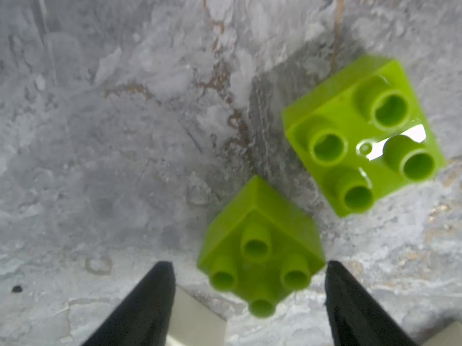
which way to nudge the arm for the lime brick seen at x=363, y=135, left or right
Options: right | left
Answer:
right
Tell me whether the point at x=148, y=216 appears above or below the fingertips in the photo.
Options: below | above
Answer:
above
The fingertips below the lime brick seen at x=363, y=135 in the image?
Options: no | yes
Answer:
yes
